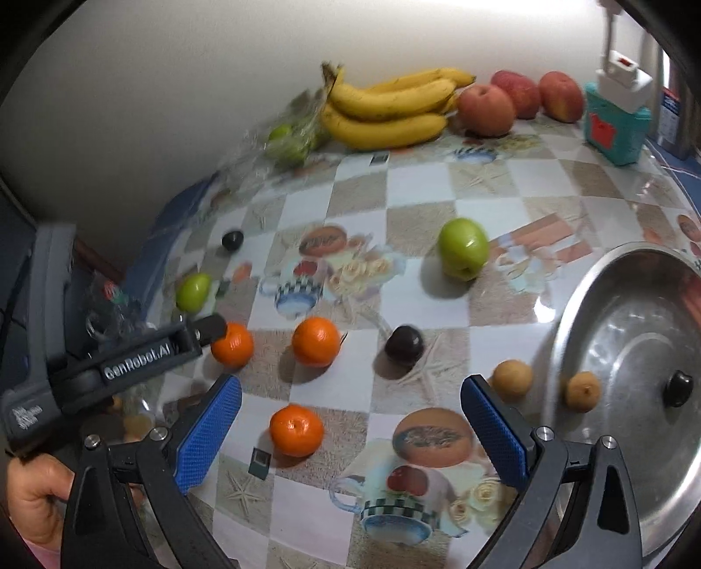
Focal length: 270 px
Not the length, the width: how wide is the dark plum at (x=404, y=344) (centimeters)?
Probably around 2.5 cm.
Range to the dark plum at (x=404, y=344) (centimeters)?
Approximately 16.9 cm.
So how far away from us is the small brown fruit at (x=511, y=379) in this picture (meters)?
The small brown fruit at (x=511, y=379) sits about 0.129 m away.
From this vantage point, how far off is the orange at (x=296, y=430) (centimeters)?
15.8 cm or so.
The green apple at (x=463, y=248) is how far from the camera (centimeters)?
The depth is 16.6 cm.
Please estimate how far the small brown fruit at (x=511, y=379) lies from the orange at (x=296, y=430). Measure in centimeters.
The distance is about 13.6 cm.
